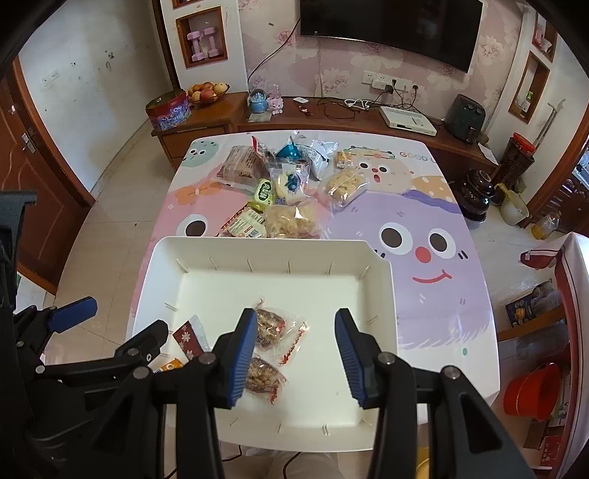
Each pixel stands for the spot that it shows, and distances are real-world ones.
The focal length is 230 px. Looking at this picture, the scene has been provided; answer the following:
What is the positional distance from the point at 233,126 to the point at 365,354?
4.027 feet

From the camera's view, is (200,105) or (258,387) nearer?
(258,387)

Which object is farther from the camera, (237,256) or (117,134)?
(117,134)

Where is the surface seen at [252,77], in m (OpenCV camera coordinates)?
(-0.277, -1.087, 1.228)

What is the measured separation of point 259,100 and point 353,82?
627 mm

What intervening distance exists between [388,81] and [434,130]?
0.440m

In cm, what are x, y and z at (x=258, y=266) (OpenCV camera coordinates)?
(-5.4, 4.0, 33.5)

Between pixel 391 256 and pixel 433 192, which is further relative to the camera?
pixel 433 192

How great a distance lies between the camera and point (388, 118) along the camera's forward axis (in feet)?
3.692

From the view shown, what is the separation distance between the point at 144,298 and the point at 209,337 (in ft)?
0.358

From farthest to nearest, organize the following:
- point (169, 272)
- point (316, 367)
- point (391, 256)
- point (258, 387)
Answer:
point (391, 256), point (169, 272), point (316, 367), point (258, 387)

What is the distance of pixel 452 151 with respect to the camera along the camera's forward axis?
1093 mm

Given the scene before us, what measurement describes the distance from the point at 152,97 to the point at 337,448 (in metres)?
3.197

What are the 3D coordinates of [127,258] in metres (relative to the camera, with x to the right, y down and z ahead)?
(-1.026, 0.100, 1.131)

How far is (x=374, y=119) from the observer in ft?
3.883

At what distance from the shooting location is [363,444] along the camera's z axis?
161mm

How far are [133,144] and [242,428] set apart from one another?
8.794 feet

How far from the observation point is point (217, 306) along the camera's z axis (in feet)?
1.051

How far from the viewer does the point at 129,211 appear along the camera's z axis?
134.5 centimetres

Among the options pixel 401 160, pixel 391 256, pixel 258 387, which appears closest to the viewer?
pixel 258 387

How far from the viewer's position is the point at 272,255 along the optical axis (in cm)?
31.0

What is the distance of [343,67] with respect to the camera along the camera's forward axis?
1.125 metres

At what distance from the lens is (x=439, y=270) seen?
34.2 cm
